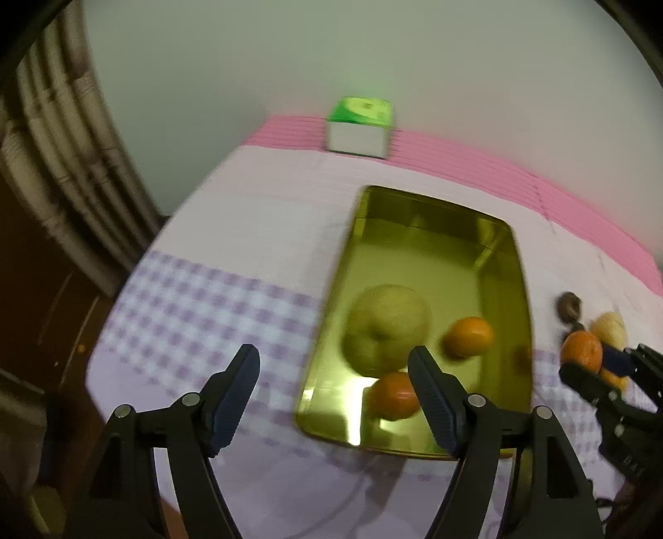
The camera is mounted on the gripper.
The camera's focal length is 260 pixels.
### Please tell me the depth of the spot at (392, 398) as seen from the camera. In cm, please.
about 15.0 centimeters

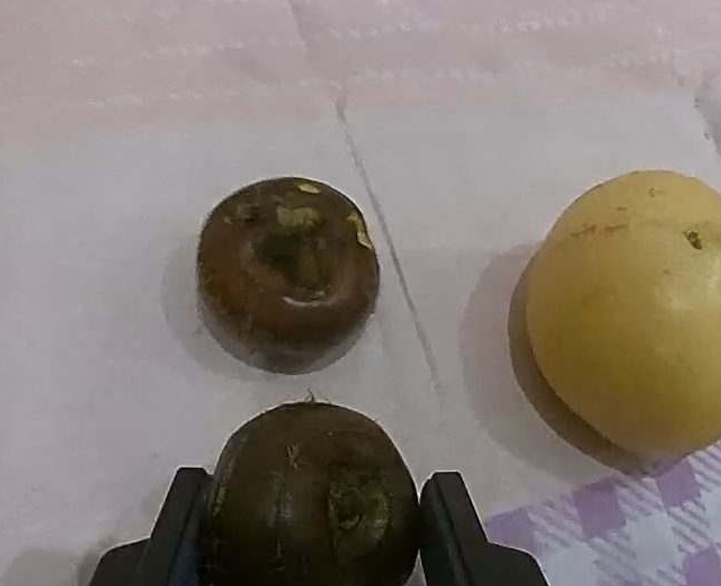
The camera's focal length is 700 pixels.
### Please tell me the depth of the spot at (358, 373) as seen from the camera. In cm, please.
about 15.6 centimeters

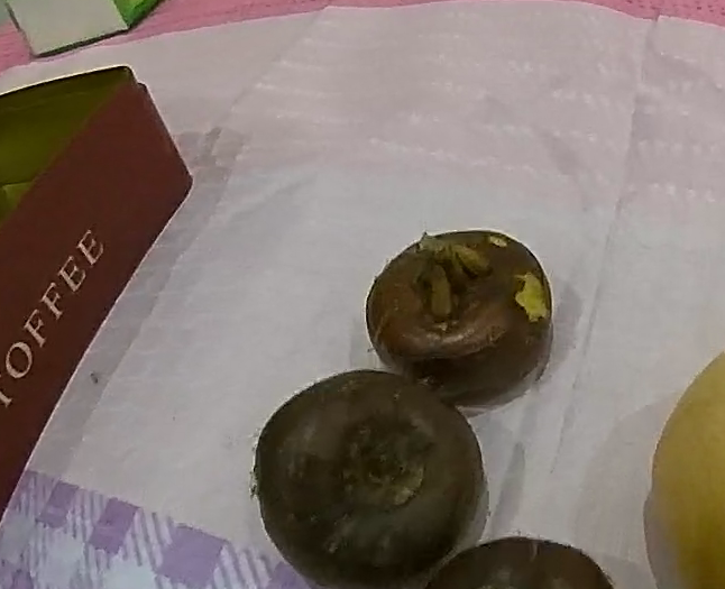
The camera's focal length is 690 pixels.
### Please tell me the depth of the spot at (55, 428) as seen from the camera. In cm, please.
about 18.2 centimeters

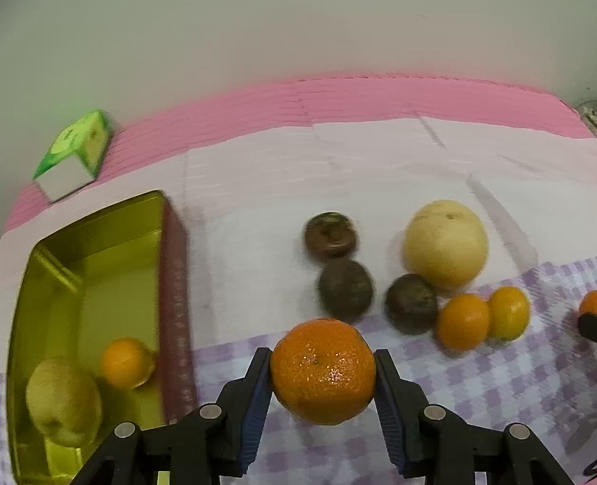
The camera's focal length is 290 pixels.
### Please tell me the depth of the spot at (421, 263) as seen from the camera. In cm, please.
about 18.6 centimeters

